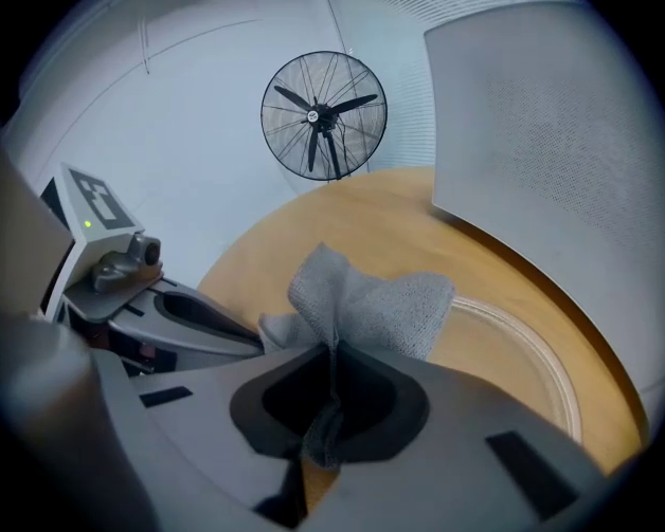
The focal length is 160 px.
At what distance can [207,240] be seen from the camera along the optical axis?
111.0 centimetres

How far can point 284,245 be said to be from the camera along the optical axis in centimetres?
26.7

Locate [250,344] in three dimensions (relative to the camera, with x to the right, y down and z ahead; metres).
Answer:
(-0.069, 0.066, 0.119)

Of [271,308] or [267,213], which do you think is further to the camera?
[267,213]

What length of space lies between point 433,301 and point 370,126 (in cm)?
99.9

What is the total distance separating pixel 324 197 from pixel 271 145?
85.0cm

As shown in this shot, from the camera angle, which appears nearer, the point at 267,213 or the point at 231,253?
the point at 231,253

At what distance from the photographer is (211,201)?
3.262 ft

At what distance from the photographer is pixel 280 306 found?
0.172m

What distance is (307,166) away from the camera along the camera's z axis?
3.064 ft

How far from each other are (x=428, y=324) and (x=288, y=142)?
1166 mm

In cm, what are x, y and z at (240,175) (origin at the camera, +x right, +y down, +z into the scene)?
(-68.2, -67.5, 99.8)

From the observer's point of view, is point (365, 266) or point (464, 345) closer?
point (464, 345)

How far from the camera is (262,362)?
0.238 ft

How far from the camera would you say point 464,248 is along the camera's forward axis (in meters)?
0.168

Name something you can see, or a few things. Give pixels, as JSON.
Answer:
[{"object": "plate", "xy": [528, 348]}, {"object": "cloth", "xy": [364, 301]}]

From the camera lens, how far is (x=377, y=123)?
0.665 metres

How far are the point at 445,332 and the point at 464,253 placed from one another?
112mm
